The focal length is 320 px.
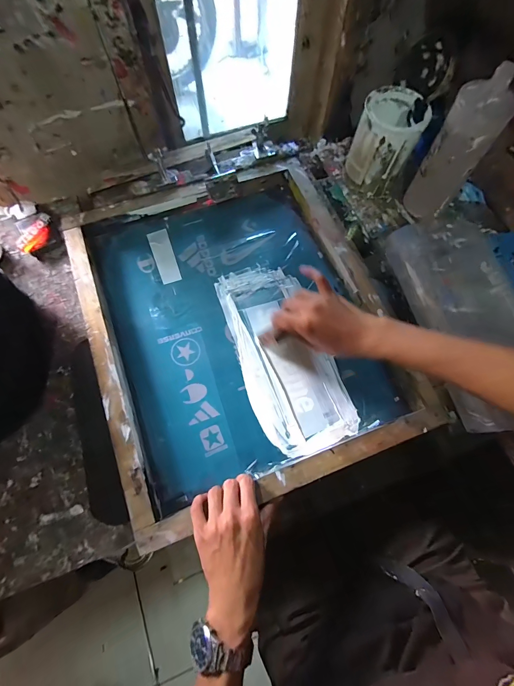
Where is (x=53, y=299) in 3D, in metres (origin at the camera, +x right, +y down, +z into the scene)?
(-0.349, -0.075, 0.543)

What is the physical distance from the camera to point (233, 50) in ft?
5.467

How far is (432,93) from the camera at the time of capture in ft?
2.187

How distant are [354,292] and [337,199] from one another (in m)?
0.218

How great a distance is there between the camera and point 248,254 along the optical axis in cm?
58.5

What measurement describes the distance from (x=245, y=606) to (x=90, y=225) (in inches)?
23.46

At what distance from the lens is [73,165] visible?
63.2 centimetres

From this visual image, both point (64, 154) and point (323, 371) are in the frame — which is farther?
point (64, 154)

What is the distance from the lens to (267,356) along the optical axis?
0.514m

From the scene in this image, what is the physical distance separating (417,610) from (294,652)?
0.167 m

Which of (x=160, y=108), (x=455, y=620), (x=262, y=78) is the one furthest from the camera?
(x=262, y=78)

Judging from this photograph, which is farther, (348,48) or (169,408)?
(348,48)

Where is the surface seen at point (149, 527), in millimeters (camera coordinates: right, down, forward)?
(-133, 228, 394)

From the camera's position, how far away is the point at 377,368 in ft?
1.644

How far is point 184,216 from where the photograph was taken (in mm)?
598

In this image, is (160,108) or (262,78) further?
(262,78)

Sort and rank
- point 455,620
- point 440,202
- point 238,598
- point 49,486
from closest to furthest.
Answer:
point 238,598 < point 455,620 < point 49,486 < point 440,202

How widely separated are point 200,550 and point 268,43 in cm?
220.1

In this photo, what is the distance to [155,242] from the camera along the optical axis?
0.580 meters

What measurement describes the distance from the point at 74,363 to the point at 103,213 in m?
0.266

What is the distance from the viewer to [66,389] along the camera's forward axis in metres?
0.493

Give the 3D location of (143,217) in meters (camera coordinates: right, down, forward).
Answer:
(-0.208, -0.229, 0.582)
